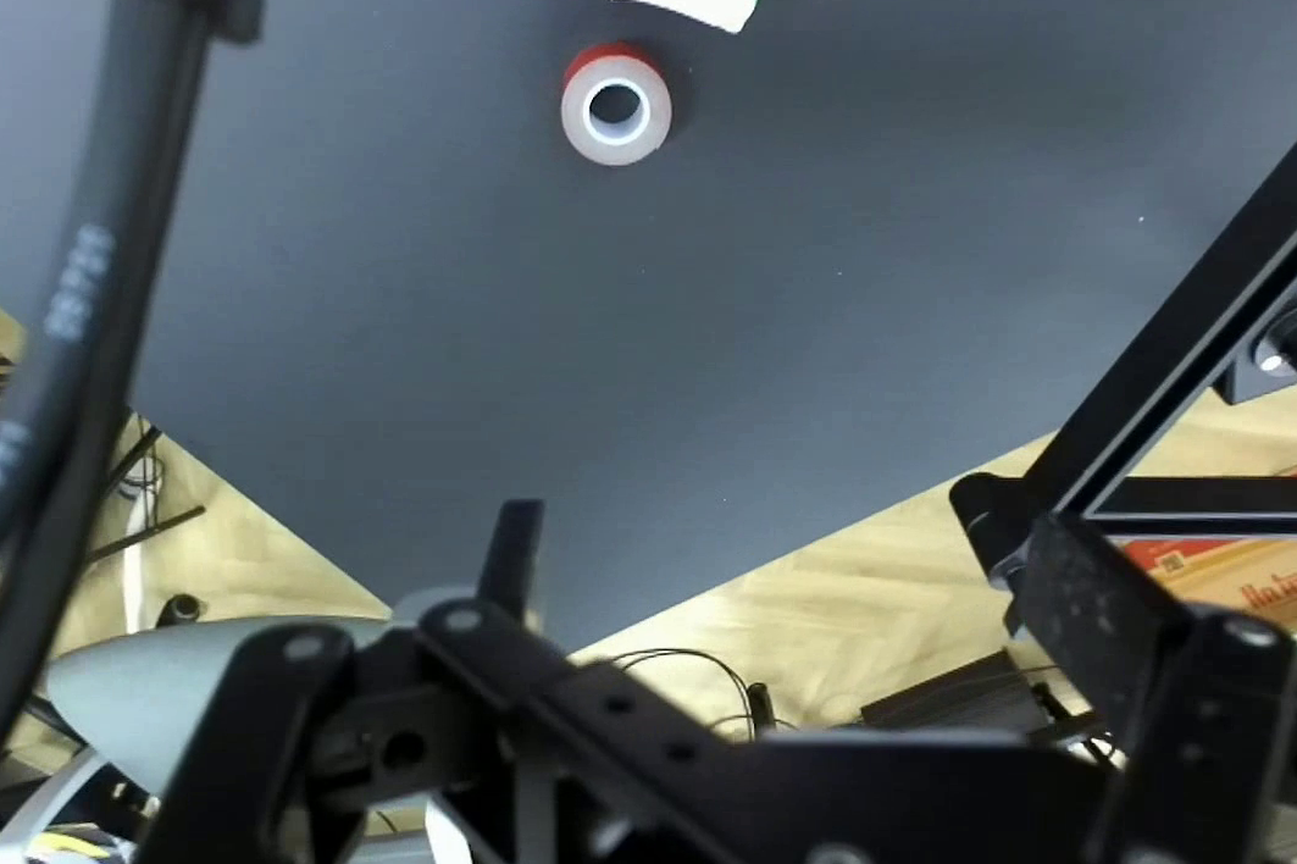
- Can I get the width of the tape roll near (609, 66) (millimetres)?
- Somewhere near 52 millimetres.
